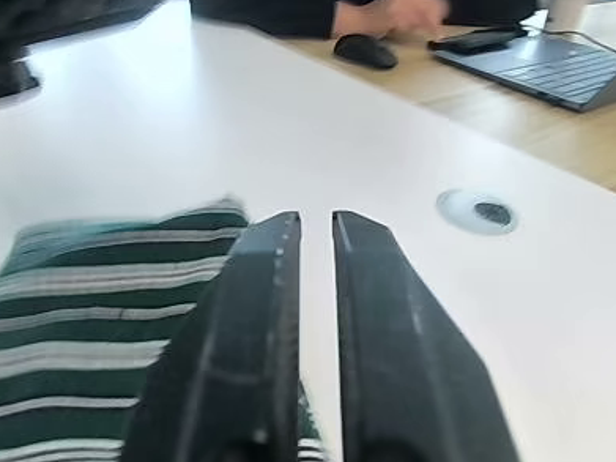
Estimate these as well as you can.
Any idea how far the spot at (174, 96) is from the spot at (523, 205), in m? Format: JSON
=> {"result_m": 0.373}
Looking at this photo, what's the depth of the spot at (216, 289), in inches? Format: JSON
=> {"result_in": 2.7}
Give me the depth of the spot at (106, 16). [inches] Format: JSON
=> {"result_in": 7.8}
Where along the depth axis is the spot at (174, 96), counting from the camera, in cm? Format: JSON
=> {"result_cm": 52.3}
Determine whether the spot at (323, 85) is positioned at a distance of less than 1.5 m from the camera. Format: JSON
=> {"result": true}
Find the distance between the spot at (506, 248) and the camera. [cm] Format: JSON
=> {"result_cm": 33.5}
